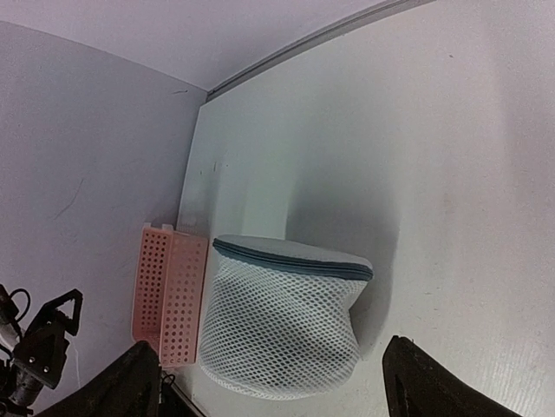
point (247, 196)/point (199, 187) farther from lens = point (199, 187)
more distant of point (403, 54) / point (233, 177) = point (233, 177)
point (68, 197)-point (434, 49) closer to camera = point (434, 49)
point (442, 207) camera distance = 25.9 centimetres
